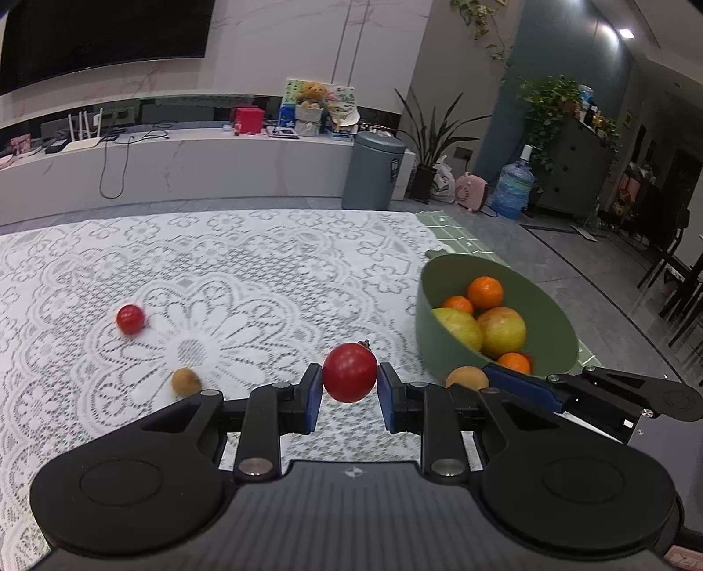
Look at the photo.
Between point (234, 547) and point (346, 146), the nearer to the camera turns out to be point (234, 547).
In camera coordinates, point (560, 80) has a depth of 1.8 m.
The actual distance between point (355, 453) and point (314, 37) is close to 1.9 m.
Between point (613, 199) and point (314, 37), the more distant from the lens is point (613, 199).
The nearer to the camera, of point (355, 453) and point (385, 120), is point (355, 453).
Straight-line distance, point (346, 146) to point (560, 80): 2.0 m.
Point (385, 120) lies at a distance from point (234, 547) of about 2.1 m.
